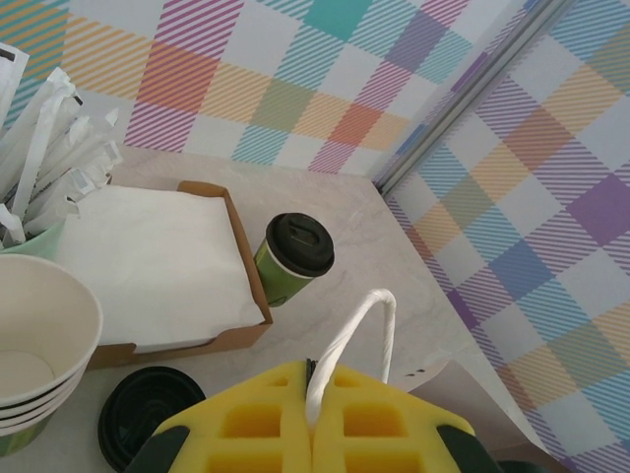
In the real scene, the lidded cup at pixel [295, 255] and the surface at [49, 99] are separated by 26 cm, point to point.
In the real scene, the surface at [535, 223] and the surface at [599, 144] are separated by 16 cm, point to point.
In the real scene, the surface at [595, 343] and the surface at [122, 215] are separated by 76 cm, point to point.
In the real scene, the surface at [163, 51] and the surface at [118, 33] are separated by 5 cm, point to point.
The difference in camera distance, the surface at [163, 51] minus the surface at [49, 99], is 24 cm.
